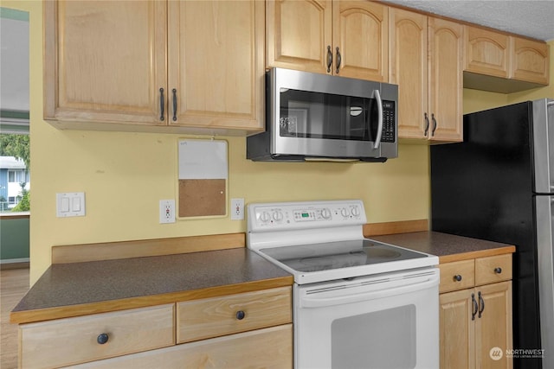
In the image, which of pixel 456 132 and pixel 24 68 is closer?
pixel 456 132

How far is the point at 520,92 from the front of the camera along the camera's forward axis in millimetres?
2574

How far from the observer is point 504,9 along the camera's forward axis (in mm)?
1898

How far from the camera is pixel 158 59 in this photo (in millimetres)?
1371

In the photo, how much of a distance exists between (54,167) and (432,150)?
2.27m

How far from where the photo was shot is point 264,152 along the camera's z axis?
62.9 inches

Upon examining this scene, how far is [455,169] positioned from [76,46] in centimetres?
216

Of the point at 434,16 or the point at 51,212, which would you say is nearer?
the point at 51,212

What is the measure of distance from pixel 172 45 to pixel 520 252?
2042 millimetres

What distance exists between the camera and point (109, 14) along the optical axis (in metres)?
1.31

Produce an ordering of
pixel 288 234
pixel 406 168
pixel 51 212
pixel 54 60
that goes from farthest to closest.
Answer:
pixel 406 168
pixel 288 234
pixel 51 212
pixel 54 60

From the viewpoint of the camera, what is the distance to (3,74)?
3371mm

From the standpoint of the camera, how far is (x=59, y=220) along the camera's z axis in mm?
1521

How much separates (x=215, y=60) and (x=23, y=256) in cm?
547

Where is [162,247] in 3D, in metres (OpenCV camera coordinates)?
(-0.57, 0.31, 1.68)

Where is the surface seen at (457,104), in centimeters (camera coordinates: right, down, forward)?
(108, -48, 203)

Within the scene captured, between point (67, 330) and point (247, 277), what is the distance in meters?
0.59

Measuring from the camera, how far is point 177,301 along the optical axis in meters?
1.16

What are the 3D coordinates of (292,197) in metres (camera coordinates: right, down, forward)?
(0.09, 0.08, 1.98)

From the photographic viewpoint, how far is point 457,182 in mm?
2178

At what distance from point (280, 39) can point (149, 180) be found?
93 centimetres

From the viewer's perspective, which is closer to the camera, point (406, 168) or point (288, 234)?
point (288, 234)

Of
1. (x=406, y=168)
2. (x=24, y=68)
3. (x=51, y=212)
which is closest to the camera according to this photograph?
(x=51, y=212)
